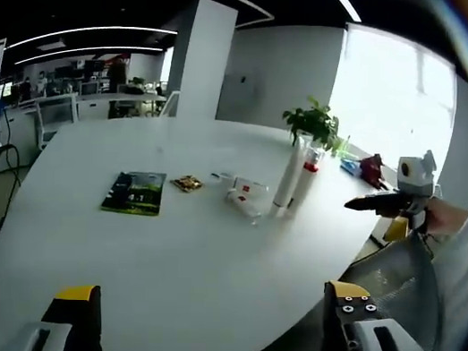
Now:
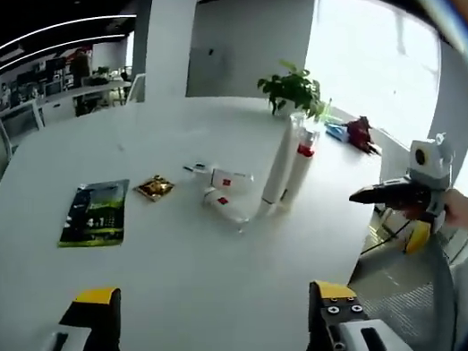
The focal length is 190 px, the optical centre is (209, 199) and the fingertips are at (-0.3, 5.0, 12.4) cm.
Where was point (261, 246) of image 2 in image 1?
[269, 236]
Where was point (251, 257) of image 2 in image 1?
[260, 242]
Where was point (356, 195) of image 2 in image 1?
[350, 203]
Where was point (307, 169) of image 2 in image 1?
[311, 183]
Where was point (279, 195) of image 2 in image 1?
[287, 201]
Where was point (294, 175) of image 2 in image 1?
[300, 187]
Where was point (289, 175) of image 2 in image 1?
[295, 186]
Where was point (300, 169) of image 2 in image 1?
[305, 182]
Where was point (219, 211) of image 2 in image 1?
[238, 206]
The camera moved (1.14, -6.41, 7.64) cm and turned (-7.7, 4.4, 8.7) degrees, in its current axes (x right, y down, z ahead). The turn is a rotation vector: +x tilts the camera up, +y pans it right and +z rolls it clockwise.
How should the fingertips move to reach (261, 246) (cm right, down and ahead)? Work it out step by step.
In image 1: (269, 236)
Lens distortion: small
With the camera's turn undone = (269, 236) rotated by (7.7, -4.4, -8.7) degrees = (255, 202)
Disparity in y = 202 - 246 = -44 px
Pixels from centre = 202 - 199 = 3 px
Depth = (focal length * move down - pixels from centre * move ahead) / disparity = (190 * (-6.41) - 3 * 7.64) / (-44) = (-1217.9 - 22.92) / (-44) = -1240.82 / (-44) = 28.2 cm
Right of the camera ~ 8.1 cm
Down from the camera ~ 7.3 cm
Offset = (right, down, depth) - fingertips = (8.1, 7.3, 28.2) - (-0.3, 5.0, 12.4) = (8.4, 2.3, 15.8) cm
Is that point where the fingertips would close? no
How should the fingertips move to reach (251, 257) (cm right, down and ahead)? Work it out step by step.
In image 1: (260, 242)
Lens distortion: small
With the camera's turn undone = (260, 242) rotated by (7.7, -4.4, -8.7) degrees = (248, 209)
Disparity in y = 209 - 257 = -48 px
Pixels from centre = 209 - 199 = 10 px
Depth = (focal length * move down - pixels from centre * move ahead) / disparity = (190 * (-6.41) - 10 * 7.64) / (-48) = (-1217.9 - 76.4) / (-48) = -1294.3 / (-48) = 27.0 cm
Right of the camera ~ 6.3 cm
Down from the camera ~ 8.7 cm
Offset = (right, down, depth) - fingertips = (6.3, 8.7, 27.0) - (-0.3, 5.0, 12.4) = (6.6, 3.7, 14.6) cm
Is that point where the fingertips would close? no
